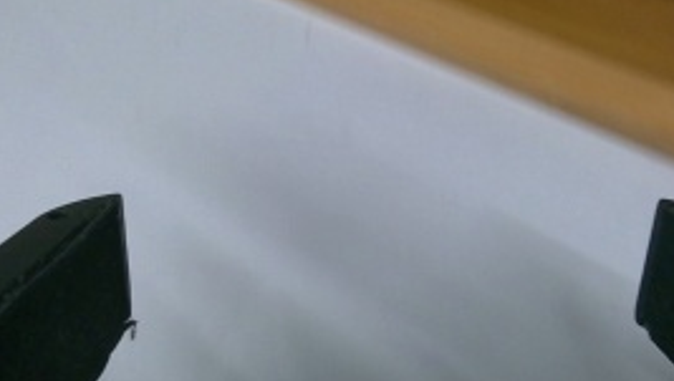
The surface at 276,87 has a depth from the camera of 186 millimetres.
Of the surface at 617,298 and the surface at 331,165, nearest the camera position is the surface at 617,298.
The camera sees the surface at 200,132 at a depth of 176 millimetres.
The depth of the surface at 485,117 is 173 millimetres.
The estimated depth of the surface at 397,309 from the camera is 139 millimetres.
